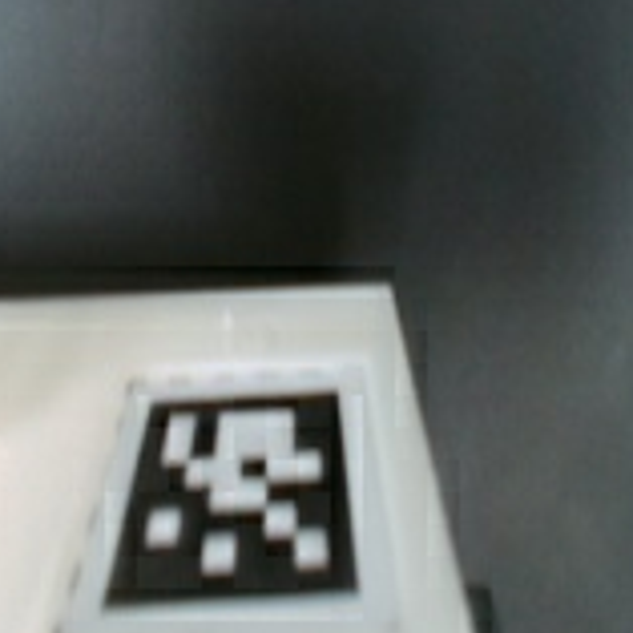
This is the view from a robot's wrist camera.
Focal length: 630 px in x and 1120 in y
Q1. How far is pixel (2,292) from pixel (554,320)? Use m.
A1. They're about 0.091 m apart.

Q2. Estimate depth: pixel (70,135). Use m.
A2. I'd say 0.098 m.

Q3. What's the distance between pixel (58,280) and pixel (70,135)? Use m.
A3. Straight line: 0.014 m.

